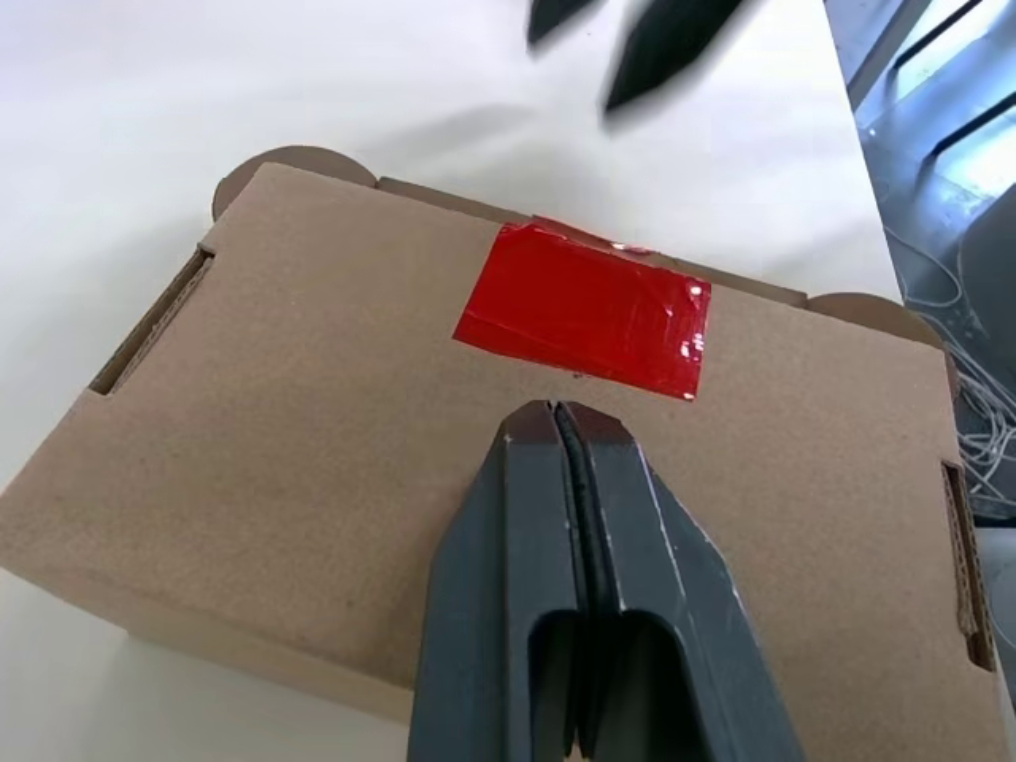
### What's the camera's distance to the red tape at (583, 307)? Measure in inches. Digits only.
4.7

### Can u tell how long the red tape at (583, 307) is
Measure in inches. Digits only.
1.8

